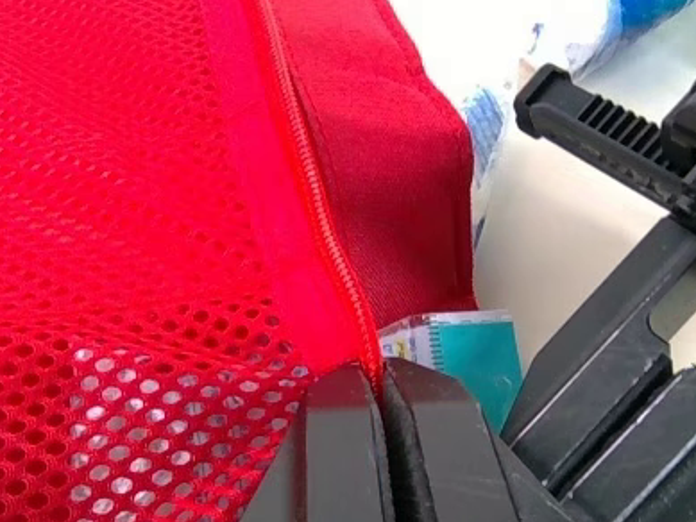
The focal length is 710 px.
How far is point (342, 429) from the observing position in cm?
7.3

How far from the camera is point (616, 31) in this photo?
0.207 meters

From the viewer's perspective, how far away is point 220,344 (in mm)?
115

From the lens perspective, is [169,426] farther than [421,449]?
Yes

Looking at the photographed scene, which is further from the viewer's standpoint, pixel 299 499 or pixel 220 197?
pixel 220 197

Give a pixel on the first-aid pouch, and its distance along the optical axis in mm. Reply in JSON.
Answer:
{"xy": [4, 210], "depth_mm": 135}

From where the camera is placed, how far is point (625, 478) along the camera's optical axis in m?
0.096

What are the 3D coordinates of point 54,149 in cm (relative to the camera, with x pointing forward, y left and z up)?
(14.3, 6.0, 2.3)

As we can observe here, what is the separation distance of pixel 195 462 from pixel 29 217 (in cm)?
6.1

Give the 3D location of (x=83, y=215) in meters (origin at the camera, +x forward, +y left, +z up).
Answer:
(0.132, 0.050, 0.008)

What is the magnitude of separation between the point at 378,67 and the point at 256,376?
0.092 metres

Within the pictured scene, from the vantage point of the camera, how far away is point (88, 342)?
0.115 metres

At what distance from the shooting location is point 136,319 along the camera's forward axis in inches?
4.67

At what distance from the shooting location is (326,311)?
11.2 centimetres

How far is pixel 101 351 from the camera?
114mm

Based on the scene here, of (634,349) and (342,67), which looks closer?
(634,349)

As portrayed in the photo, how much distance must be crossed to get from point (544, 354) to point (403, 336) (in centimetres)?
2.4
